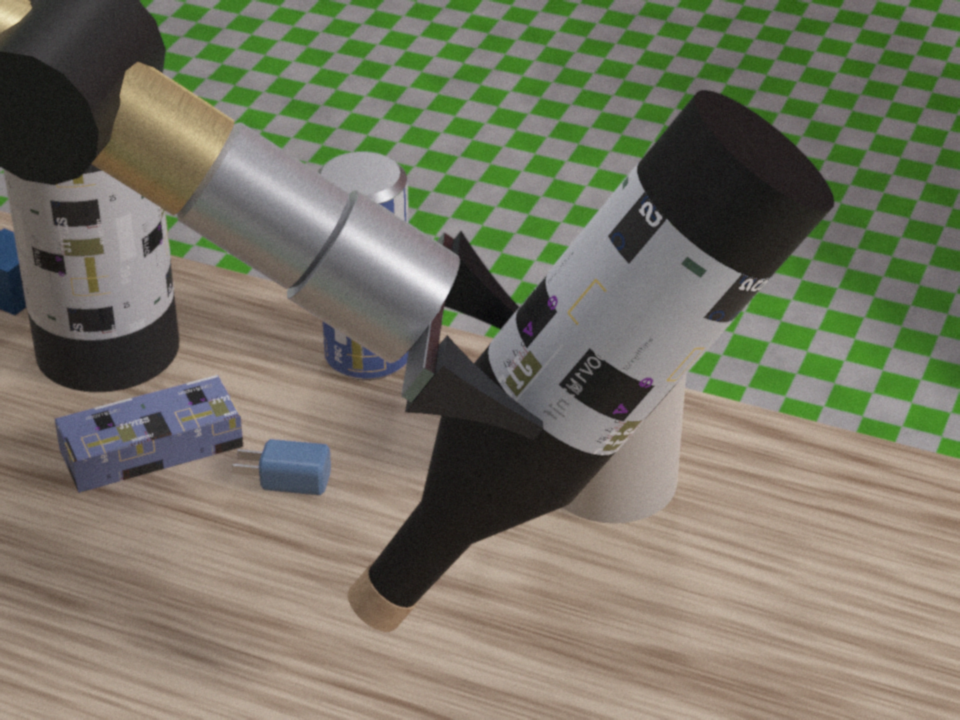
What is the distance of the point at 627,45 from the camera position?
10.503ft

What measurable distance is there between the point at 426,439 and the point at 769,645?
0.803 feet

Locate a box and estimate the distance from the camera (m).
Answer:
(149, 433), 1.177 m

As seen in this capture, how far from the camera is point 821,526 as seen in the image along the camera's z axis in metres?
1.154

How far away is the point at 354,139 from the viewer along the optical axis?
9.816 feet

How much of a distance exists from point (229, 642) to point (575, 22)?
7.520 feet

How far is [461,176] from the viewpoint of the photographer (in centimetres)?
291.7

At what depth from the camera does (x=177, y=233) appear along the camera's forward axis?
2.808 metres

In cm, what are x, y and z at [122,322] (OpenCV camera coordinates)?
(-20.9, -2.2, 121.8)

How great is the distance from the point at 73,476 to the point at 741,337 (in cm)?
156.2

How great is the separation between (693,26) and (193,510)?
222.5cm

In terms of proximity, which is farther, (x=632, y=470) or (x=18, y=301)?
(x=18, y=301)

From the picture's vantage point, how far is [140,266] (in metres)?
1.204

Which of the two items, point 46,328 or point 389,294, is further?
point 46,328

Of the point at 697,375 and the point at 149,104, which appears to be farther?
the point at 697,375

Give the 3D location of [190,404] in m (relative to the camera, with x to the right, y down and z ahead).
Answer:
(-0.166, 0.026, 1.197)

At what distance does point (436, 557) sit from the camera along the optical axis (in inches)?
38.54

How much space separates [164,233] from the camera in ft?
4.004
